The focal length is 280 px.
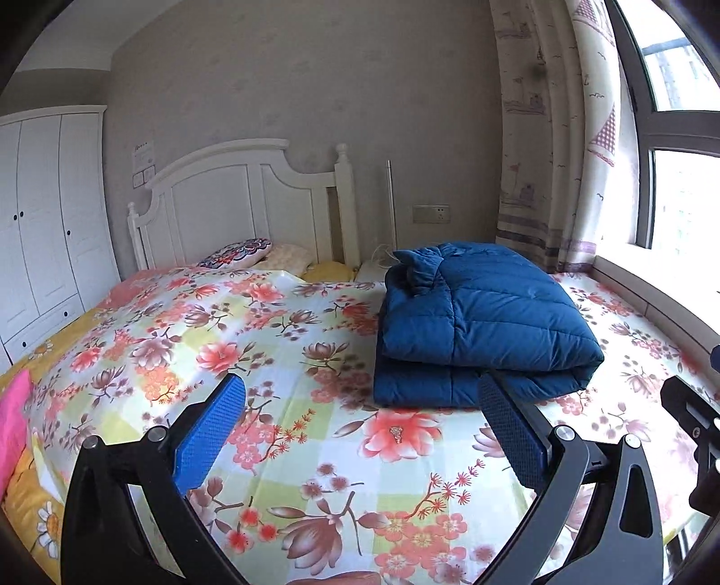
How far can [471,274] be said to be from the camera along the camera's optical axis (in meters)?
0.31

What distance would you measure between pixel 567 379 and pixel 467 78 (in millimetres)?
1289

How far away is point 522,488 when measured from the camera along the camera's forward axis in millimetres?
162

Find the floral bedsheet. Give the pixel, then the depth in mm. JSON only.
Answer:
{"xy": [279, 342], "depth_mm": 414}

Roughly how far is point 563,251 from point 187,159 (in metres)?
1.70

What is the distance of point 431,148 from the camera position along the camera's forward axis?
1.08m

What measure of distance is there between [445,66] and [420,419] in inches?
53.55

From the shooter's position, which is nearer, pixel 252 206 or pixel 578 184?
pixel 578 184

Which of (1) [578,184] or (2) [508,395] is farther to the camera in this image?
(1) [578,184]

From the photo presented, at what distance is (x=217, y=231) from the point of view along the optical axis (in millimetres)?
1317

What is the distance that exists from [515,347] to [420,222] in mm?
1070

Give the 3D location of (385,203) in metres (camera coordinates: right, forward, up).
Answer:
(0.107, 1.203, 0.423)

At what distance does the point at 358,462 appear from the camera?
0.712ft

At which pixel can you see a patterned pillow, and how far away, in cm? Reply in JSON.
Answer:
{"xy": [236, 252], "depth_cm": 102.1}

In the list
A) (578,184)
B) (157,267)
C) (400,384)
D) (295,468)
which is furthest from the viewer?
(157,267)

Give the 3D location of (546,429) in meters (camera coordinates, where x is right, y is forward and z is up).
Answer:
(0.056, 0.064, -0.040)

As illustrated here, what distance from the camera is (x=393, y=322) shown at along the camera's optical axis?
0.27m

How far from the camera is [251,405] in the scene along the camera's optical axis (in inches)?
11.38

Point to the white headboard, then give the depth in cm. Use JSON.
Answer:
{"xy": [234, 198], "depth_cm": 123.8}

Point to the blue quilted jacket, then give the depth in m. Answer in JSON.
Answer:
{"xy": [486, 324], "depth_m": 0.244}

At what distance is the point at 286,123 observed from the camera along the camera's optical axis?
110.1 centimetres
